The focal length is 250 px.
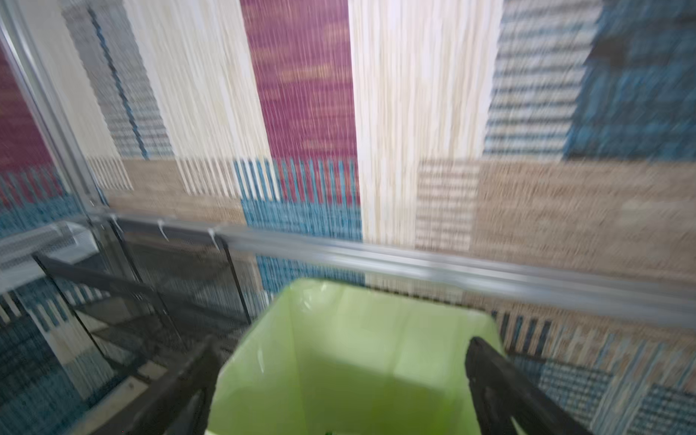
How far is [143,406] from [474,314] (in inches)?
13.37

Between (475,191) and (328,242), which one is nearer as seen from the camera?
(475,191)

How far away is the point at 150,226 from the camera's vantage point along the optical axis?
0.48 m

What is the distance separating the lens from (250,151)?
368mm

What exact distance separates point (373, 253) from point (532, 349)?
245 mm

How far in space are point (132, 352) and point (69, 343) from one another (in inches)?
4.87

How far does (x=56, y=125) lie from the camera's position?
1.610 ft

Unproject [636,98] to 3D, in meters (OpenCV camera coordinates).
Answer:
(0.239, -0.092, 0.211)

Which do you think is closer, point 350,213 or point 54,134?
point 350,213

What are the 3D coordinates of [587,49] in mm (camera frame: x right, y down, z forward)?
(196, -129, 208)

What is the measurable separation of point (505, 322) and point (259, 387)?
12.93 inches

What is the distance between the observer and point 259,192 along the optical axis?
0.40 m

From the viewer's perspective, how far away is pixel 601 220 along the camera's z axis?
10.07 inches

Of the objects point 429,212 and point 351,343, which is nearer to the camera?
point 429,212

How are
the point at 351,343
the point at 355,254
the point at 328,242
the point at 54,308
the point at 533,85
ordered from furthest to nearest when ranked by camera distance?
1. the point at 54,308
2. the point at 351,343
3. the point at 328,242
4. the point at 355,254
5. the point at 533,85

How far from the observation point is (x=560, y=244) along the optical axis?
27.8 cm

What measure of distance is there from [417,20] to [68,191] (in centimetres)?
74.6

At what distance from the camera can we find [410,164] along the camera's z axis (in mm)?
297

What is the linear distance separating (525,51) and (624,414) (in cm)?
43.5

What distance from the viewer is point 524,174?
26.2 cm

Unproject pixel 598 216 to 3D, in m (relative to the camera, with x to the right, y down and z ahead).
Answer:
(0.250, -0.001, 0.255)

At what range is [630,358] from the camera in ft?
0.99

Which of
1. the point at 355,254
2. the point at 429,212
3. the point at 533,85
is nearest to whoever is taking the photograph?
the point at 533,85
